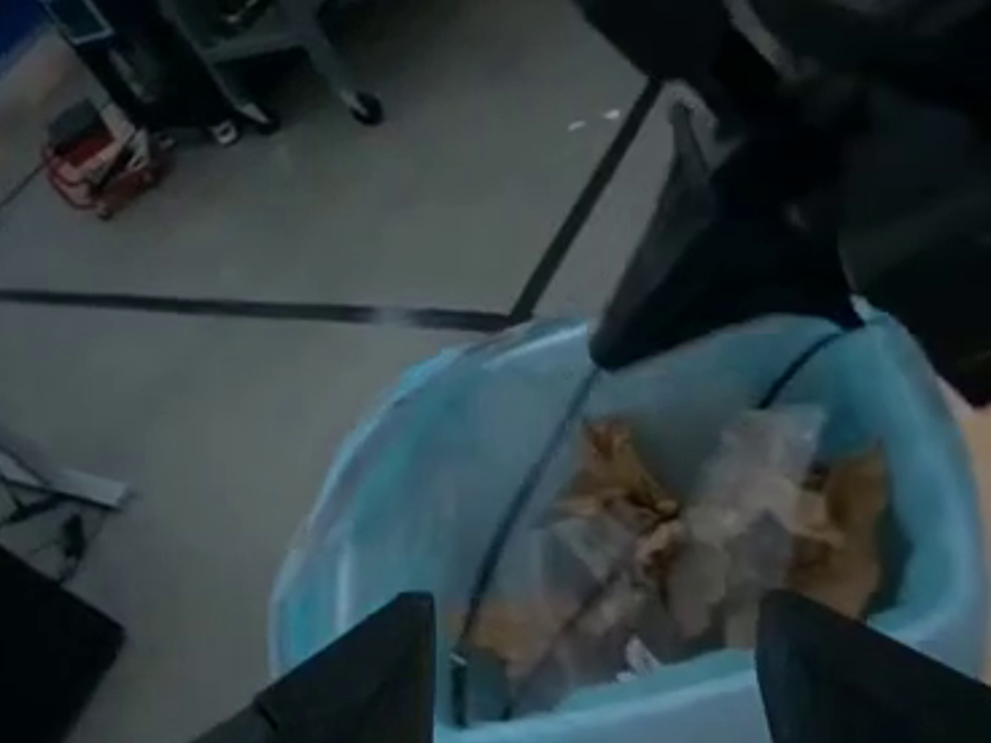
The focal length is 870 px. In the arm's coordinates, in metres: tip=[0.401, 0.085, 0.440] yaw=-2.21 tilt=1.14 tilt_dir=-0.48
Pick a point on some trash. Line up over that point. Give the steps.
Trash: pixel (698, 528)
Going straight down, the gripper lands: below the picture
Gap right in the picture ≈ -0.005 m
Gap up in the picture ≈ 0.167 m
Picture right, in the arm's axes = (cos(yaw), sin(yaw)) = (cos(-2.21), sin(-2.21)) = (-0.597, -0.803)
Picture up, in the arm's axes = (-sin(yaw), cos(yaw)) = (0.803, -0.597)
Move = gap right * picture right + gap up * picture up = -0.005 * (-0.597, -0.803) + 0.167 * (0.803, -0.597) = (0.137, -0.096) m
Goal = tip + move = (0.401, 0.085) + (0.137, -0.096) = (0.538, -0.011) m
Length of the move = sqrt(0.137^2 + (-0.096)^2) = 0.167 m
Lined up before the move (within 0.02 m)? 0.167 >= 0.02, so no
